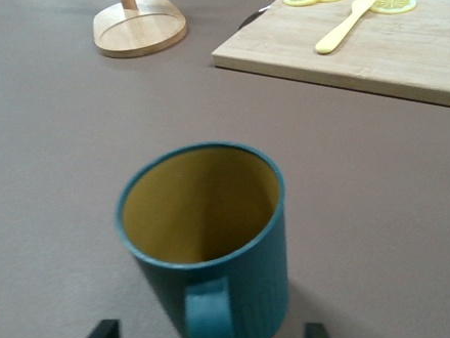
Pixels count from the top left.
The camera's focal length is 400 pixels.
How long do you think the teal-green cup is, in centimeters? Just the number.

11.7

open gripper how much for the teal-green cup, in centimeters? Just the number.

6.9

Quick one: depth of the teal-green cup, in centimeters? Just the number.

25.0

